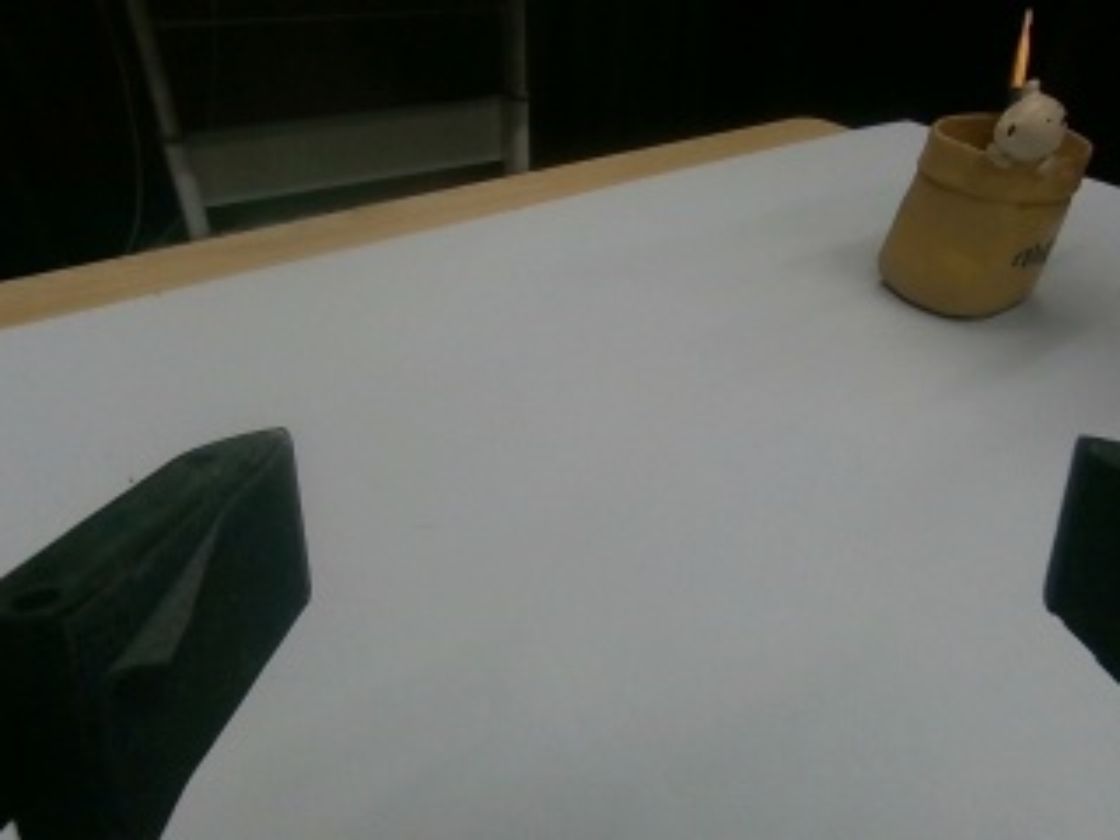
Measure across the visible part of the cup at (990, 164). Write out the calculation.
Real size ≈ 7.2 cm
Edge pixels: (927, 137), (1072, 201)
Size in the image = √((1072 − 927)² + (201 − 137)²) = 158 px
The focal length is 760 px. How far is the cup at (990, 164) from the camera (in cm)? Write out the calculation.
Depth = focal length × real size ÷ size in the image = 760 × 7.2 ÷ 158 = 34.6 cm
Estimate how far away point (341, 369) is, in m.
0.314
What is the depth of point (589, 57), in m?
1.770
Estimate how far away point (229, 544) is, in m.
0.070
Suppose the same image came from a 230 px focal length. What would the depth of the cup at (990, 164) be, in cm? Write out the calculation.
Depth = focal length × real size ÷ size in the image = 230 × 7.2 ÷ 158 = 10.5 cm
